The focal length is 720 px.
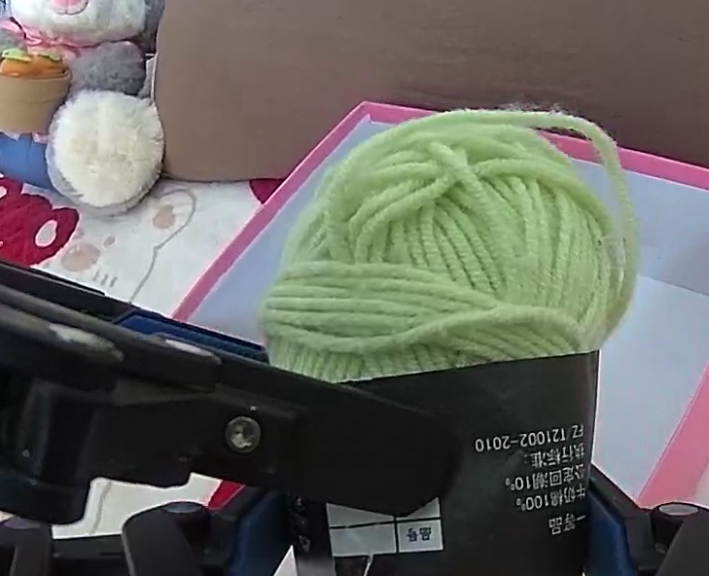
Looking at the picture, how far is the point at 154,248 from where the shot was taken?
0.66 meters

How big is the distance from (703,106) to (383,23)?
0.748 ft

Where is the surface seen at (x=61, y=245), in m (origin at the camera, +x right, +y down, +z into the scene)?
(-0.306, -0.045, 0.712)

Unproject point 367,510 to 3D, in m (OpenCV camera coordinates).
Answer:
(0.002, 0.035, 0.110)

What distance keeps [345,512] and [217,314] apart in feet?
1.13

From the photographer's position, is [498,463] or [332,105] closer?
[498,463]

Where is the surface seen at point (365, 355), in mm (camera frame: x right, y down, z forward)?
(2, 11, 114)

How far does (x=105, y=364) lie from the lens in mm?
69

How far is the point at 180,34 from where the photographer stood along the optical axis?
0.64m

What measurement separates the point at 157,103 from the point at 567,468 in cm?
64.7

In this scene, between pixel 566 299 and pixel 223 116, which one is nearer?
pixel 566 299

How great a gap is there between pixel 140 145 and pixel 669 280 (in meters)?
0.49

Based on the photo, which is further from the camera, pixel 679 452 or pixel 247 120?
pixel 247 120

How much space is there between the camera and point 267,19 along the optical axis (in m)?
0.56

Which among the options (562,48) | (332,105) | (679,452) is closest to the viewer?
(679,452)

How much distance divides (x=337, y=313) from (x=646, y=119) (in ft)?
1.10

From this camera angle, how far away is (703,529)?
8.5 centimetres

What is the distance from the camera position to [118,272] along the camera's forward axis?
2.153 feet

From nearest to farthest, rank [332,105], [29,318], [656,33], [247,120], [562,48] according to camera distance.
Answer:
[29,318] → [656,33] → [562,48] → [332,105] → [247,120]

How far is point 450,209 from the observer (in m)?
0.12

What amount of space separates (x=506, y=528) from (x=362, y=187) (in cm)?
6.2

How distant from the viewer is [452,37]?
1.473ft

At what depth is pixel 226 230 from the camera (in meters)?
0.64
